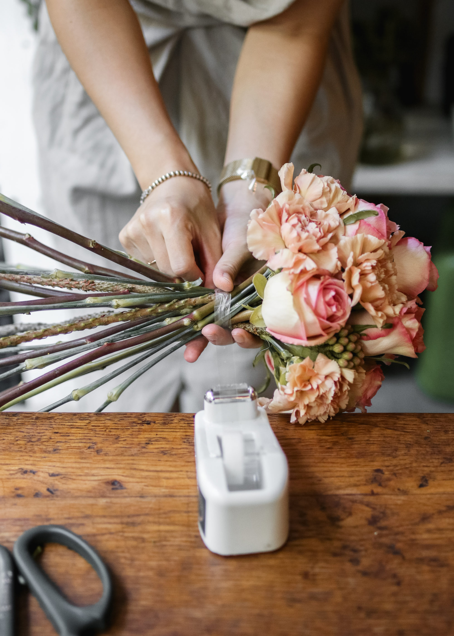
Any idea how wide the peach carnation at pixel (294,234) is in m? No need to be exact.
0.07
From this photo, how wide is the bouquet of flowers at pixel (333,295) in m? No need to be exact.
0.18
Can you tell how far the peach carnation at pixel (294,234) is from the camera in m? No need to be exact.
0.52
